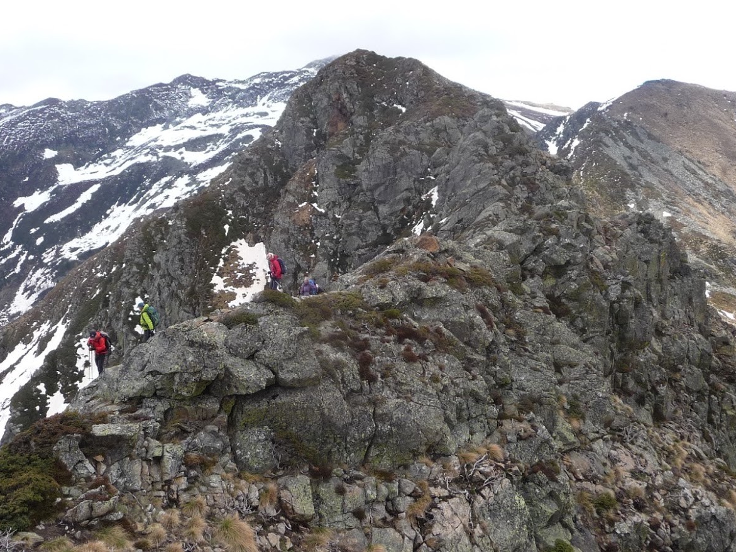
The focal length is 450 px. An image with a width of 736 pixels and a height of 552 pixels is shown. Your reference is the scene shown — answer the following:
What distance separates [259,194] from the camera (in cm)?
7761

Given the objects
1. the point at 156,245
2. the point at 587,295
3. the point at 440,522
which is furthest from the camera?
the point at 156,245

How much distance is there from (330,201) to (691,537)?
54254mm

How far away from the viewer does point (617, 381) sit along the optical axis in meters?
24.5

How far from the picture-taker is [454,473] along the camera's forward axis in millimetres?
14504

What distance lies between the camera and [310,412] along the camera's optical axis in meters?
14.1

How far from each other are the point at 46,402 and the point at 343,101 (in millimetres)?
64787

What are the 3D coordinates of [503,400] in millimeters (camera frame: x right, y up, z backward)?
(5364, -4946, -18189)

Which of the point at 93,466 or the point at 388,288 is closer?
the point at 93,466

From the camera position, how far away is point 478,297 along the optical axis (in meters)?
22.0

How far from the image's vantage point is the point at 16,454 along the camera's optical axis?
10624mm

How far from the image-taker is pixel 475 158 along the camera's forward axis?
4840 cm

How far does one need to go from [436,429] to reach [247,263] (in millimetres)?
58267

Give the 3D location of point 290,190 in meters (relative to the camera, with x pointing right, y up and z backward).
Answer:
(-12.31, 13.52, -70.73)

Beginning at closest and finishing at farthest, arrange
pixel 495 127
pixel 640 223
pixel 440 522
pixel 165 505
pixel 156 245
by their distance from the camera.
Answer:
pixel 165 505 < pixel 440 522 < pixel 640 223 < pixel 495 127 < pixel 156 245

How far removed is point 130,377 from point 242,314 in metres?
4.05

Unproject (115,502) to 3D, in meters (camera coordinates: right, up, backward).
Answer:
(-5.97, -5.35, -10.38)

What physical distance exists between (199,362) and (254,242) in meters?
60.4

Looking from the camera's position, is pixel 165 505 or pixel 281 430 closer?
pixel 165 505

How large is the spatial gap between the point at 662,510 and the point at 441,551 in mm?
10775

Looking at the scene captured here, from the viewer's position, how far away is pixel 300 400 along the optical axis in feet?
46.9

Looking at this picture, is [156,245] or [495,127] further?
[156,245]

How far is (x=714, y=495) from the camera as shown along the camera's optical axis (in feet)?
64.6
